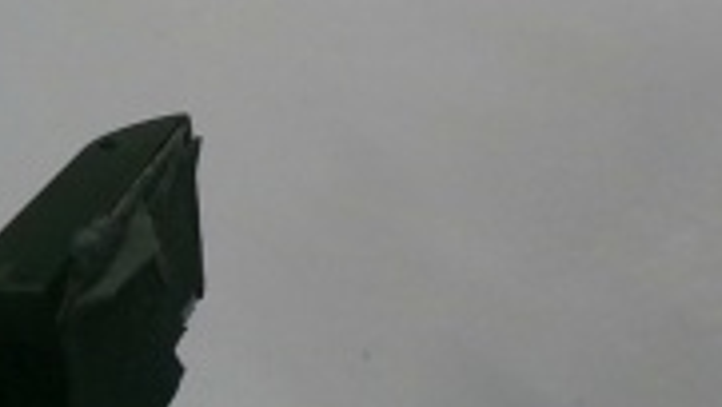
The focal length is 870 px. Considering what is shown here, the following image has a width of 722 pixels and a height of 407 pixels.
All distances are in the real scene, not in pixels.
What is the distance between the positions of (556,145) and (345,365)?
0.067 m

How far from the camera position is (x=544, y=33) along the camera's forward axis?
21.0 cm

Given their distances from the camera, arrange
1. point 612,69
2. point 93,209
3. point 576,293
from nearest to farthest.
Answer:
point 93,209 < point 576,293 < point 612,69

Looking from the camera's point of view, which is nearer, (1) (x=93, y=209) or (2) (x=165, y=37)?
(1) (x=93, y=209)

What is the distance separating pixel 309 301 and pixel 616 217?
0.219 feet

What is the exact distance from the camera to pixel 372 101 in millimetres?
210

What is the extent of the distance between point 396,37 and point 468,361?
0.088 m

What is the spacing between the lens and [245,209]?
0.663ft

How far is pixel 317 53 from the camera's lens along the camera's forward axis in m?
0.222

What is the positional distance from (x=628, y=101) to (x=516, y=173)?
31mm

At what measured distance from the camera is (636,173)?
0.605 ft

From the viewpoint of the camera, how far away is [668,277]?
0.171 metres

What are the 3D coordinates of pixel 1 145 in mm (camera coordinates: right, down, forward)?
(-92, -15, 229)

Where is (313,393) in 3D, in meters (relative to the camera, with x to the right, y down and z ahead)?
(-0.009, 0.037, 0.176)

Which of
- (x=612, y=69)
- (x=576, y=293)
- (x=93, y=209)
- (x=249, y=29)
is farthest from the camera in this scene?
(x=249, y=29)

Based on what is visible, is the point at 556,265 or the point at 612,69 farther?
the point at 612,69

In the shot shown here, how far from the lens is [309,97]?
0.216 m

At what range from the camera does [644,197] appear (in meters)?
0.181

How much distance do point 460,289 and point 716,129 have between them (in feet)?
0.219

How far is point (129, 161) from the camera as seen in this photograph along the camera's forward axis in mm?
91

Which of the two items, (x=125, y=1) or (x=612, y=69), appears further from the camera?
(x=125, y=1)

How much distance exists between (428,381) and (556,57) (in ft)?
0.276

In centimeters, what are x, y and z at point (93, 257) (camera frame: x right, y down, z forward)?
(-2.3, 0.4, 7.6)
